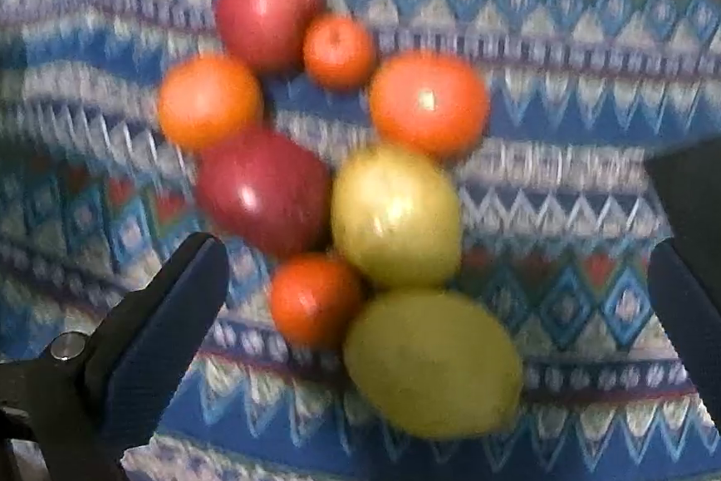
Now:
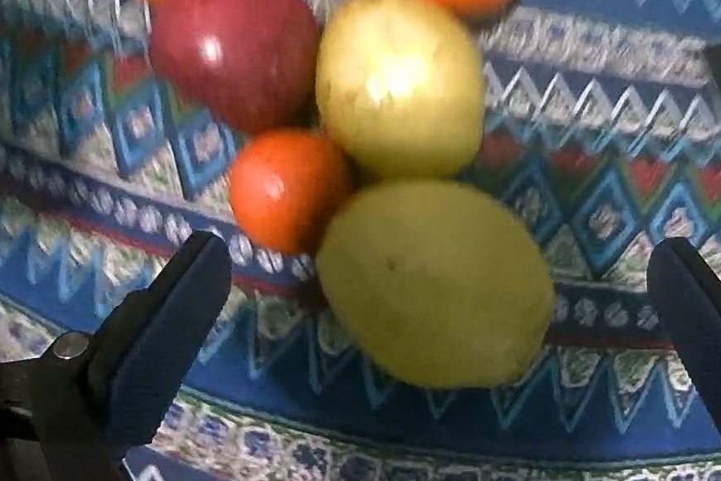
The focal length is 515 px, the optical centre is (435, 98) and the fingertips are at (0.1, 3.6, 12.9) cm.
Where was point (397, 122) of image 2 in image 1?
[396, 248]
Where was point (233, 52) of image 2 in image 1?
[268, 201]
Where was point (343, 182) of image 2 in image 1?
[358, 295]
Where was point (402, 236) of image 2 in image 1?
[406, 331]
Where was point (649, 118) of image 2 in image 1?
[598, 223]
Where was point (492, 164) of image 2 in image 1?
[472, 272]
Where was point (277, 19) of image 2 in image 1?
[299, 173]
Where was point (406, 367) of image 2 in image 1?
[415, 424]
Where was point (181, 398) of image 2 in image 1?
[239, 462]
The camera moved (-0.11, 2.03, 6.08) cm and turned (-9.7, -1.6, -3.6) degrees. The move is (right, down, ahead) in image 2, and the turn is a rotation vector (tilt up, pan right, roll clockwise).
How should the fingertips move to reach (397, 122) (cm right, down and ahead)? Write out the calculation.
Same point in image 1: (396, 248)
Lens distortion: too large to triangulate
Depth ≈ 17.4 cm
Right of the camera = (x - centre x) * depth / focal length = (397 - 435) * 17.4 / 515 = -1.3 cm
Down from the camera = (y - centre y) * depth / focal length = (122 - 98) * 17.4 / 515 = 0.8 cm
Offset = (right, down, depth) - fingertips = (-1.3, 0.8, 17.4) - (0.1, 3.6, 12.9) = (-1.4, -2.8, 4.5) cm
If I closed now, would that point be between the fingertips? no
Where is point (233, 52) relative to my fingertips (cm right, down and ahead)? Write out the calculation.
Same point in image 1: (268, 201)
Lens distortion: small
Corrected for the turn = (268, 201) rotated by (9.7, 1.6, 3.6) degrees = (283, 102)
Parallax in x = 283 - 233 = 50 px
Pixels from centre = 283 - 435 = -152 px
Depth = (focal length * move right - pixels from centre * move ahead) / parallax = (515 * (-0.11) - (-152) * 6.08) / 50 = (-56.65 - (-924.16)) / 50 = 867.51 / 50 = 17.4 cm
Right of the camera ≈ -7.2 cm
Down from the camera ≈ -1.6 cm
Offset = (right, down, depth) - fingertips = (-7.2, -1.6, 17.4) - (0.1, 3.6, 12.9) = (-7.3, -5.2, 4.5) cm
If I closed now, would that point be between the fingertips? no
